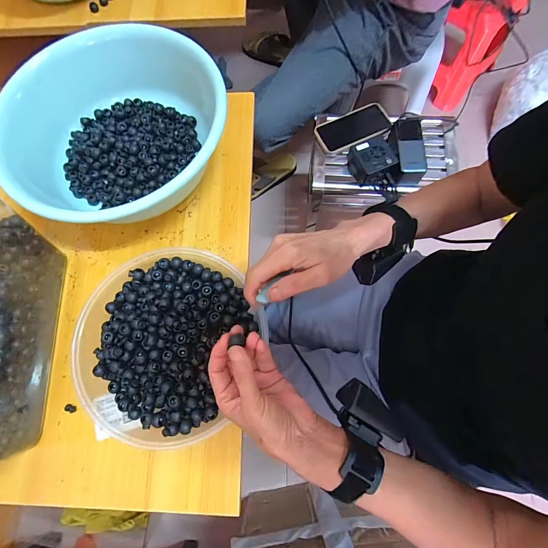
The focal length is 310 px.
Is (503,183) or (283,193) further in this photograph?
(283,193)

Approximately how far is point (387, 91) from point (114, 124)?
0.746 m

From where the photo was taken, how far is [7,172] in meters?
0.364

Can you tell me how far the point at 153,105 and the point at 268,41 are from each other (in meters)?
0.872

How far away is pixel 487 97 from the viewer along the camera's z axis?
110.9cm

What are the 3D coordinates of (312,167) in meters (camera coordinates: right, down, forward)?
(0.128, -0.363, 1.066)

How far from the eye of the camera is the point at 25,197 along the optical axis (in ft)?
1.171

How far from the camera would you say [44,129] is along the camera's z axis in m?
0.438

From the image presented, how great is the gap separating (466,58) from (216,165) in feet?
3.149

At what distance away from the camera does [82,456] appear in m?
0.360

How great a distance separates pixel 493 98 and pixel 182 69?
1.156 metres

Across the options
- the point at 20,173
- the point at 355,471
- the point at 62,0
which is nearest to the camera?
the point at 355,471

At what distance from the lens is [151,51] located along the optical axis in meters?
0.441

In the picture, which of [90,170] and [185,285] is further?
[90,170]

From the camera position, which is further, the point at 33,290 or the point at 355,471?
the point at 33,290

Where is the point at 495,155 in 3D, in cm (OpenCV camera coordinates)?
(22.8, -12.2, 32.9)

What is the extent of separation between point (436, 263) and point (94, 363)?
1.580 feet

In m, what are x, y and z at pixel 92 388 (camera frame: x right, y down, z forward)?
(-0.222, 0.140, 0.361)

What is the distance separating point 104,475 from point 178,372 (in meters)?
0.151

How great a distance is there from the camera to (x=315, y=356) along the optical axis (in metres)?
0.534

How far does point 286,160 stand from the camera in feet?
3.382

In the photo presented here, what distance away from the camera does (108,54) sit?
1.430 feet

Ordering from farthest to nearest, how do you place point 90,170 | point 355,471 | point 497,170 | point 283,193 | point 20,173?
point 283,193, point 90,170, point 20,173, point 497,170, point 355,471
